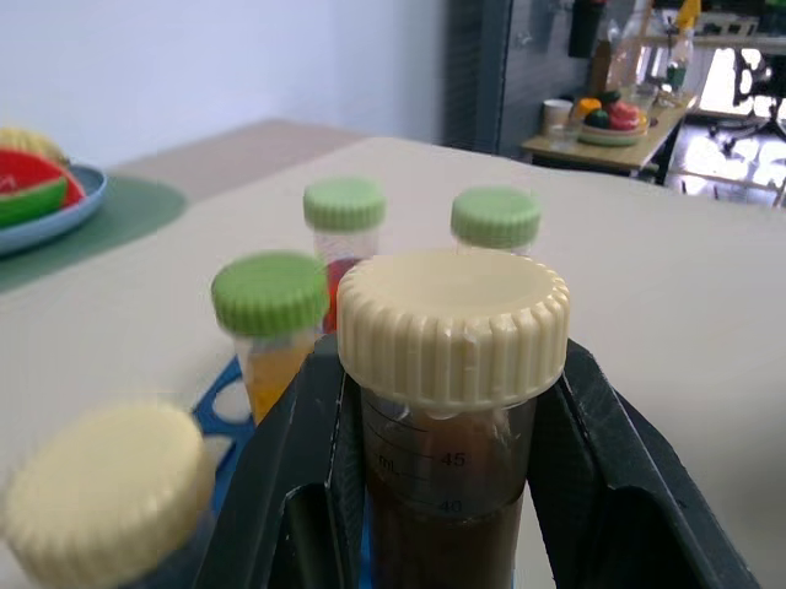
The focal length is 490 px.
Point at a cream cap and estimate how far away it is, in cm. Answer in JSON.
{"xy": [448, 330], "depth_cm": 5.7}
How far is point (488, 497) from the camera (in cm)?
7.2
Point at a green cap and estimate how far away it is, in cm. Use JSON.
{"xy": [272, 293], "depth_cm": 13.9}
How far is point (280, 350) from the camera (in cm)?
14.7
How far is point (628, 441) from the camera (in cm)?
6.2
